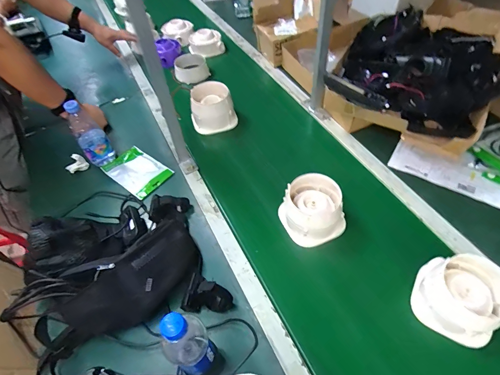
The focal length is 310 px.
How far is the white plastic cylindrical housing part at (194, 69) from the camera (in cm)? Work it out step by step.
Opposite edges: (174, 70), (209, 70)
Physical size ≈ 13.4 cm
Size in pixels = 209 - 174 = 35 px
Depth = focal length · physical size / size in pixels = 310 · 13.4 / 35 = 118.7 cm
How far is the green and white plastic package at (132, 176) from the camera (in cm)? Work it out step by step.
Opposite edges: (100, 167), (173, 173)
Physical size ≈ 20.4 cm
Size in pixels = √((173 - 100)² + (173 - 167)²) = 73 px
Depth = focal length · physical size / size in pixels = 310 · 20.4 / 73 = 86.6 cm
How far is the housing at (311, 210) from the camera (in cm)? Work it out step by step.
Opposite edges: (311, 172), (311, 247)
Physical size ≈ 17.4 cm
Size in pixels = 247 - 172 = 75 px
Depth = focal length · physical size / size in pixels = 310 · 17.4 / 75 = 71.9 cm
